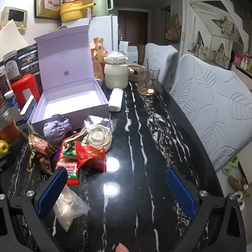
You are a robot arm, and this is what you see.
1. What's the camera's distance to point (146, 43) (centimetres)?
~313.7 cm
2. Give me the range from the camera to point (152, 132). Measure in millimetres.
~314 mm
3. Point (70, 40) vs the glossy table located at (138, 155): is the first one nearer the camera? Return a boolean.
false
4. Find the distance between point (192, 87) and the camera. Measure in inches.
~16.2 in
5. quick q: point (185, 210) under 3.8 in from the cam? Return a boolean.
true
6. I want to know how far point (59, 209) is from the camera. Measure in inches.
~5.0 in
